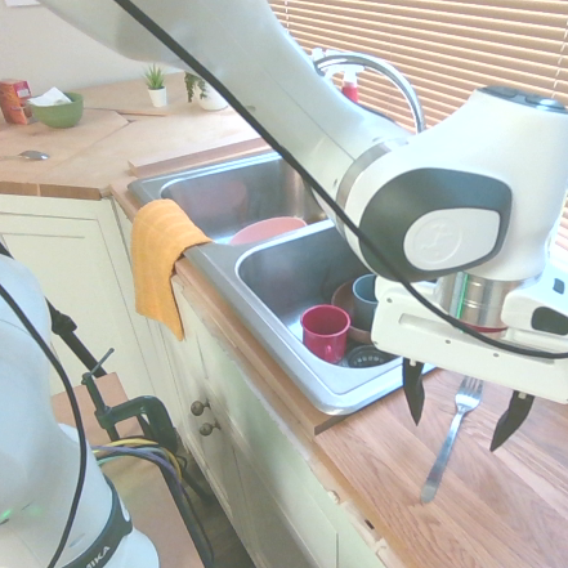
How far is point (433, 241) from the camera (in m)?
0.33
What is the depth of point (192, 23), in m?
0.24
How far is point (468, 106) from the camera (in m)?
0.34
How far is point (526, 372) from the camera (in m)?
0.45
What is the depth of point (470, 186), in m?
0.32
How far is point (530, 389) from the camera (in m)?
0.45
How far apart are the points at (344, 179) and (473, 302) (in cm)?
14.4
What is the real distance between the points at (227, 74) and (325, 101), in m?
0.08
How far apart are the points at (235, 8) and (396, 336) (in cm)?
31.4
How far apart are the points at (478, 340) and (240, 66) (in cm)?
29.7
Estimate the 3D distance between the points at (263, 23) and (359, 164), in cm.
10.8
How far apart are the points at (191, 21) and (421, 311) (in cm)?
30.2
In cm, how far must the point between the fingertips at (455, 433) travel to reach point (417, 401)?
5.9
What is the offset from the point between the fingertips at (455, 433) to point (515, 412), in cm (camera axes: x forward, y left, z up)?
-6.2, -4.4, 3.7
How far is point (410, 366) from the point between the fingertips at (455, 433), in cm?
10.0
